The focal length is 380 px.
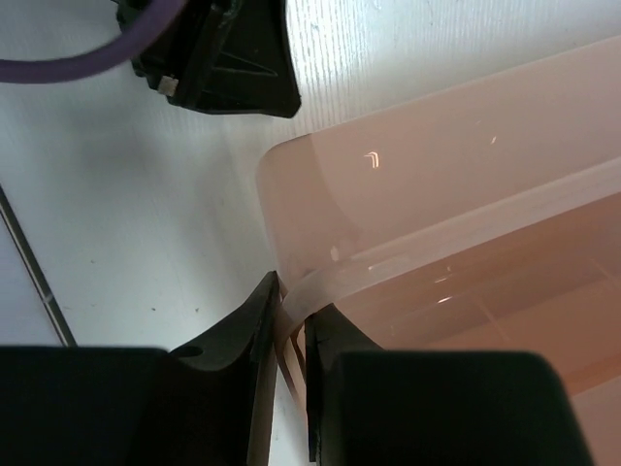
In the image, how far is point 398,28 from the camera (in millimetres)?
266

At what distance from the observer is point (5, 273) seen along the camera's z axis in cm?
27.5

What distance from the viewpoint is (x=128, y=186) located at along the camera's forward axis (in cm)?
27.1

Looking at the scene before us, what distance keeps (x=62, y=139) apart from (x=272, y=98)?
0.15m

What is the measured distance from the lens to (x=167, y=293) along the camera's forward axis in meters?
0.31

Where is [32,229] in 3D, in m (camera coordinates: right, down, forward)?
(-0.199, -0.007, 0.269)

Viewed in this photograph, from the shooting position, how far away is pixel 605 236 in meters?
0.29

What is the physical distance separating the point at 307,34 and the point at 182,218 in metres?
0.16

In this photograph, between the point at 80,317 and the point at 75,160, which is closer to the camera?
the point at 75,160

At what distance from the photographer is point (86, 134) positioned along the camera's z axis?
0.25 m

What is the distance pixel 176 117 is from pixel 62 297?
0.17 meters

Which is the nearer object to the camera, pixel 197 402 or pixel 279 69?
pixel 197 402

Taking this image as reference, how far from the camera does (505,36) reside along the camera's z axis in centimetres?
28.3

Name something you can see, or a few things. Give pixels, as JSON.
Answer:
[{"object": "peach-pink toolbox", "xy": [466, 223]}]

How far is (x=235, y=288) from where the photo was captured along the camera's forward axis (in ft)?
1.06

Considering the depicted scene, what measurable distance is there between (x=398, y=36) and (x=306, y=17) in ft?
0.22

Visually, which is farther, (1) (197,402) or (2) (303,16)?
(2) (303,16)

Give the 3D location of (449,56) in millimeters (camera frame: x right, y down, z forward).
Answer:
(104, -136, 281)
